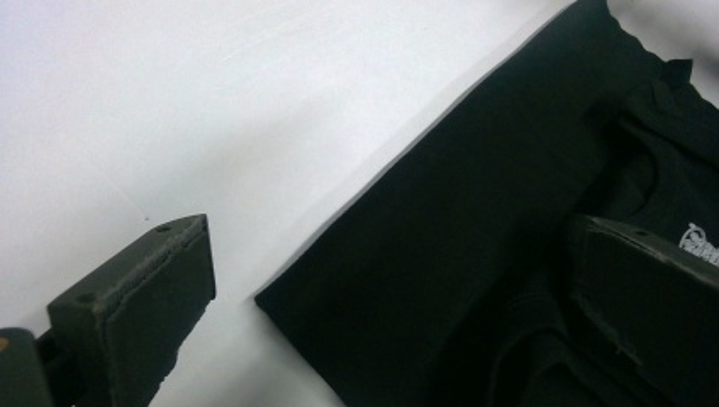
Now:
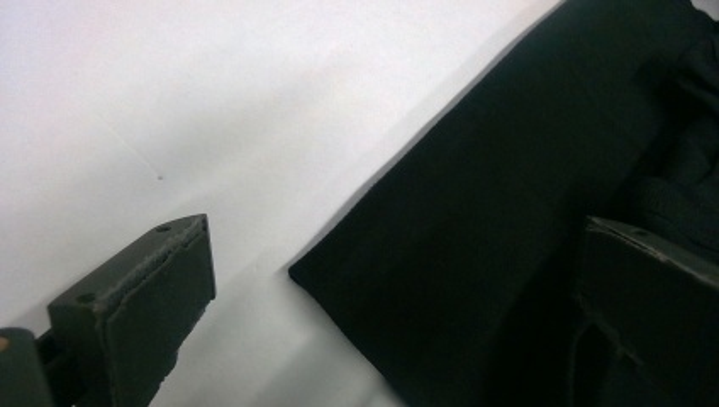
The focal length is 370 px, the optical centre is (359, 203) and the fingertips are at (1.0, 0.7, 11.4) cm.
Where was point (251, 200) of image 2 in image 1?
[225, 237]
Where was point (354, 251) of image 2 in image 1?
[313, 281]
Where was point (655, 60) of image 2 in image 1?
[602, 102]
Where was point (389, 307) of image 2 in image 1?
[341, 331]
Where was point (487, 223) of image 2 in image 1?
[435, 254]
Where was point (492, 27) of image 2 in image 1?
[451, 76]
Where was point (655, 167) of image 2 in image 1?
[597, 200]
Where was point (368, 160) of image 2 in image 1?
[331, 200]
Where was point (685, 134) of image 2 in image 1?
[624, 171]
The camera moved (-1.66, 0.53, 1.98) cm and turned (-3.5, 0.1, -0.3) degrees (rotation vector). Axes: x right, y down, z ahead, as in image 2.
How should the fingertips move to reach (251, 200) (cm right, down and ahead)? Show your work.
In image 1: (225, 237)
Lens distortion: small
With the camera's turn undone = (225, 237) rotated by (3.5, -0.1, 0.3) degrees = (225, 214)
Parallax in x = 225 - 251 = -26 px
Pixels from centre = 225 - 359 = -134 px
Depth = (focal length · move right - pixels from centre · move ahead) / parallax = (370 · (-1.66) - (-134) · 1.98) / (-26) = (-614.2 - (-265.32)) / (-26) = -348.88 / (-26) = 13.4 cm
Right of the camera = (x - centre x) · depth / focal length = (251 - 359) · 13.4 / 370 = -3.9 cm
Down from the camera = (y - centre y) · depth / focal length = (200 - 203) · 13.4 / 370 = -0.1 cm
Offset = (right, down, depth) - fingertips = (-3.9, -0.1, 13.4) - (1.0, 0.7, 11.4) = (-4.9, -0.8, 2.0) cm
Between the fingers? no
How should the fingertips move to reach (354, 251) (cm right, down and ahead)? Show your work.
In image 1: (313, 281)
Lens distortion: small
With the camera's turn undone = (313, 281) rotated by (3.5, -0.1, 0.3) degrees = (313, 257)
Parallax in x = 313 - 354 = -41 px
Pixels from centre = 313 - 359 = -46 px
Depth = (focal length · move right - pixels from centre · move ahead) / parallax = (370 · (-1.66) - (-46) · 1.98) / (-41) = (-614.2 - (-91.08)) / (-41) = -523.12 / (-41) = 12.8 cm
Right of the camera = (x - centre x) · depth / focal length = (354 - 359) · 12.8 / 370 = -0.2 cm
Down from the camera = (y - centre y) · depth / focal length = (251 - 203) · 12.8 / 370 = 1.7 cm
Offset = (right, down, depth) - fingertips = (-0.2, 1.7, 12.8) - (1.0, 0.7, 11.4) = (-1.2, 1.0, 1.4) cm
Between the fingers? maybe
